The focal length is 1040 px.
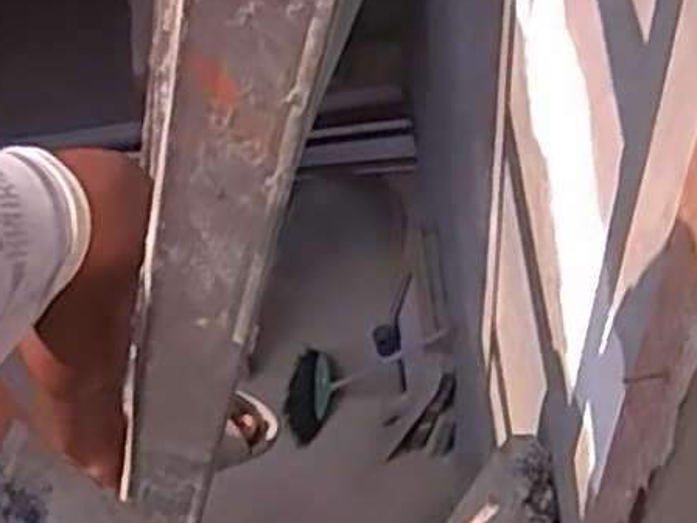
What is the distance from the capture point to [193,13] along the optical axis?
0.500 meters

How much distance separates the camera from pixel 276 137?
0.568 metres

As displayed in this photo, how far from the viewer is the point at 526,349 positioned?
149.8cm

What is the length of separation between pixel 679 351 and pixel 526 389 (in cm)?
98.7

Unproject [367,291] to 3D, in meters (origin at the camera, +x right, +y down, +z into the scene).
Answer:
(0.058, 0.088, 2.977)

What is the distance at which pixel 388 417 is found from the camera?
274.8 centimetres

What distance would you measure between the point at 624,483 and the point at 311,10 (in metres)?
0.375

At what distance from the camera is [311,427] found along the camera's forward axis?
2885mm

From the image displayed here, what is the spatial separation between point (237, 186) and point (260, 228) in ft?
0.130

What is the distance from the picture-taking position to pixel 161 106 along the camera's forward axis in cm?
86.2

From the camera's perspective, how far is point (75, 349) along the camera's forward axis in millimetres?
812

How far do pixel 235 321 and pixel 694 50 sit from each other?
34.9cm

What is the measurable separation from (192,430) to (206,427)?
0.012 m

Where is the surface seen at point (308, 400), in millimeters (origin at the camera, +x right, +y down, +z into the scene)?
(-110, 392, 2909)

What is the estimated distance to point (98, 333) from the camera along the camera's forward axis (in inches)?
32.02

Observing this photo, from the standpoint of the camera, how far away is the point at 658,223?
604 mm

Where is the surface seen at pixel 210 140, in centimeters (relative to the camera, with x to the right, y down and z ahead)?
(-7.3, -6.4, 56.6)
